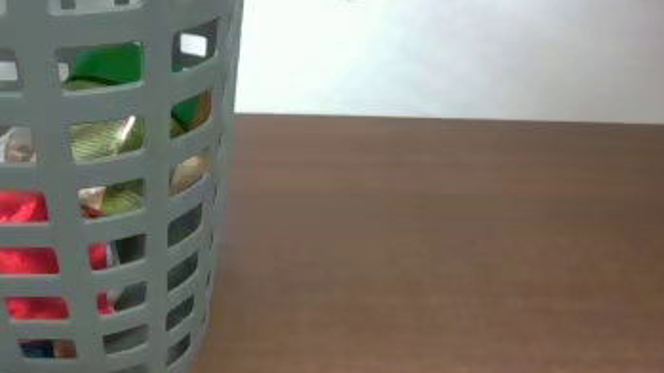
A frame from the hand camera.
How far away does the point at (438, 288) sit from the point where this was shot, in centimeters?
39.5
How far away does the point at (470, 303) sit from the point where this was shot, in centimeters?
38.5
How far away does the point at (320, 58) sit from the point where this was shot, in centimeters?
60.3
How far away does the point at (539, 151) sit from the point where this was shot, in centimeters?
58.6
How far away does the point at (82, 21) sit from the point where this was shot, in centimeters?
15.7
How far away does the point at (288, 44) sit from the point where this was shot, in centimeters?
59.4
